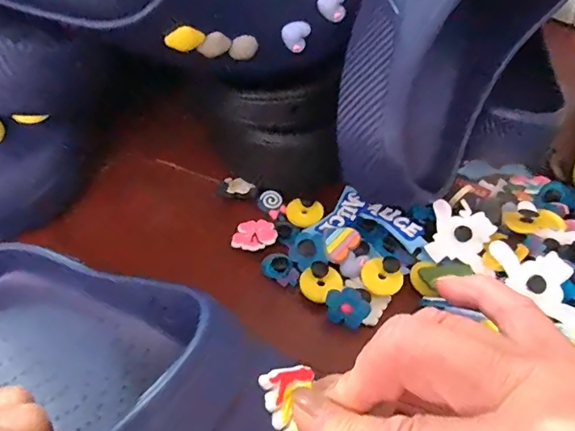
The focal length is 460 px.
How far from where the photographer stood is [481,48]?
10.96 inches

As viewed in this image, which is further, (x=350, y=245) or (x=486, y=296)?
(x=350, y=245)

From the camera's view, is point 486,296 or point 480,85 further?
point 480,85

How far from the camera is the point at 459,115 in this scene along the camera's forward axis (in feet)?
0.960

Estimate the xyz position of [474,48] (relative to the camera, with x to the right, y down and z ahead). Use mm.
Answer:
(111, -99, 275)

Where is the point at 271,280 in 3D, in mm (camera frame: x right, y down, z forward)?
(-10, 39, 280)

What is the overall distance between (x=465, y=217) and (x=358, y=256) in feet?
0.239

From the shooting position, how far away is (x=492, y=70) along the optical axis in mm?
295

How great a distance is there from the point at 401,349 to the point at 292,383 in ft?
0.150

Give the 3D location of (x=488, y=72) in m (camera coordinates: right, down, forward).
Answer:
(0.128, -0.091, 0.294)

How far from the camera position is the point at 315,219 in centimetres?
30.9

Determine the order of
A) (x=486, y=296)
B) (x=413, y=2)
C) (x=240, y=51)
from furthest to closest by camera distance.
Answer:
(x=240, y=51), (x=413, y=2), (x=486, y=296)

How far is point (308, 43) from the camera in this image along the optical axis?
0.295 m

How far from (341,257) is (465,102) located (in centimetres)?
12.6

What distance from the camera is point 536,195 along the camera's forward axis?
32.9 cm

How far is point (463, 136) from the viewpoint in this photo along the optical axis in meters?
0.302

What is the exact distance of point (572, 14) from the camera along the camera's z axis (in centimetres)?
54.5

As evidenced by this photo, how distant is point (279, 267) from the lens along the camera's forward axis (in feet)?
0.921

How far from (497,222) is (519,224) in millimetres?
13

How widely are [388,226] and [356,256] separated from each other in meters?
0.034

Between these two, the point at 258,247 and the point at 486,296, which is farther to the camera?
the point at 258,247

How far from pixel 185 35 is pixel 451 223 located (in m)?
0.194

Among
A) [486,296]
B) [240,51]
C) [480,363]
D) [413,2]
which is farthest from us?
[240,51]
